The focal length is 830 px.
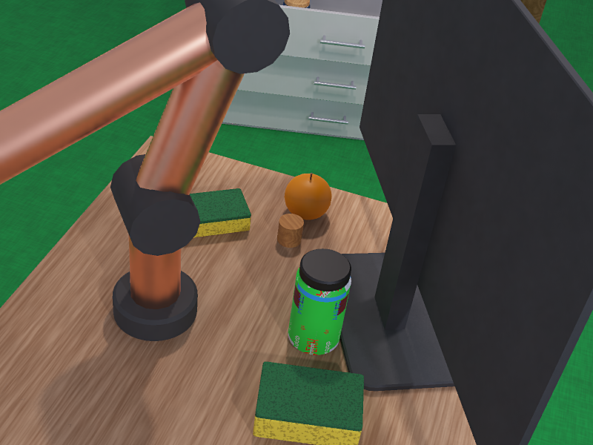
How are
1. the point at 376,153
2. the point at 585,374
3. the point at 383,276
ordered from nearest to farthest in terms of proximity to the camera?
the point at 383,276 → the point at 376,153 → the point at 585,374

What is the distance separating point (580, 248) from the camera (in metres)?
0.59

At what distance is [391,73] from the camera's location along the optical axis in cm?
102.8

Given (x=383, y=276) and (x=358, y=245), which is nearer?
(x=383, y=276)

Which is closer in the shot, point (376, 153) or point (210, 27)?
point (210, 27)

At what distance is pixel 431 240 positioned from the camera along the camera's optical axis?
0.90 m

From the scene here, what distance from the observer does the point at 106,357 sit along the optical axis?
3.035ft

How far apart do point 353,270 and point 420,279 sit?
14.3 cm

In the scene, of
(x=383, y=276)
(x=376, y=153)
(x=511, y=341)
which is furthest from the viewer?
(x=376, y=153)

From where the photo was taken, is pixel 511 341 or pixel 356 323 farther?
pixel 356 323

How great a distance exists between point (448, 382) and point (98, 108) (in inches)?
19.34

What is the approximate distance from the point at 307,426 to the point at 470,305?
0.684ft

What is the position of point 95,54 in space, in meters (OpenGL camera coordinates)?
(-0.688, 0.576, -2.836)

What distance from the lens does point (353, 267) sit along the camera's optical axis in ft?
3.50

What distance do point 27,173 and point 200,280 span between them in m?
1.44

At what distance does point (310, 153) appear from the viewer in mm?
2521

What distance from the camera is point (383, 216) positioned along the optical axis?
1.17 m

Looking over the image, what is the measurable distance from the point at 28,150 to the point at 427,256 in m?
0.43

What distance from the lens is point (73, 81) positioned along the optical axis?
0.74 m

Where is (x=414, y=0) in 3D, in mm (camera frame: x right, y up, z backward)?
(134, 252, -937)

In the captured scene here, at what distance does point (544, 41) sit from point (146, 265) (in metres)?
0.48

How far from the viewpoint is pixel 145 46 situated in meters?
0.74

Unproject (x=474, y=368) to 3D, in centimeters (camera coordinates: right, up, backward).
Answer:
(17.0, -13.9, -78.9)
